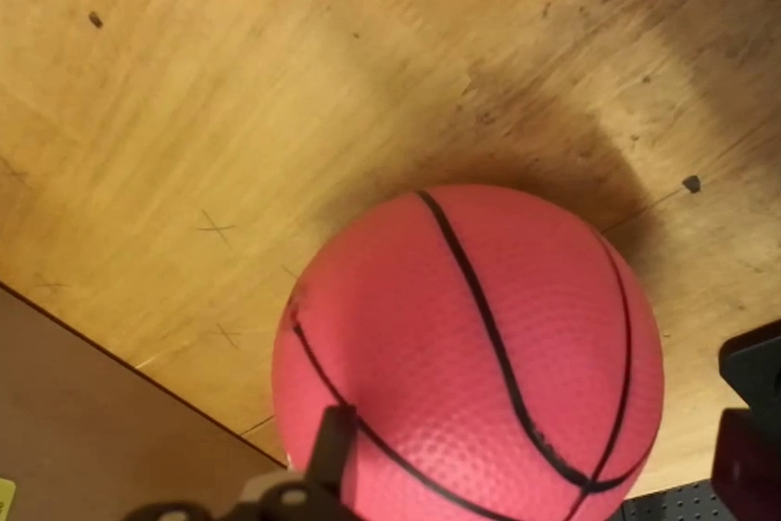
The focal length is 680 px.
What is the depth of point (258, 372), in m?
0.342
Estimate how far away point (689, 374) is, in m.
0.272
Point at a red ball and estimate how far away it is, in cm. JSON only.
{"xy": [467, 323], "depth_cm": 16.4}
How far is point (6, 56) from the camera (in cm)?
23.5
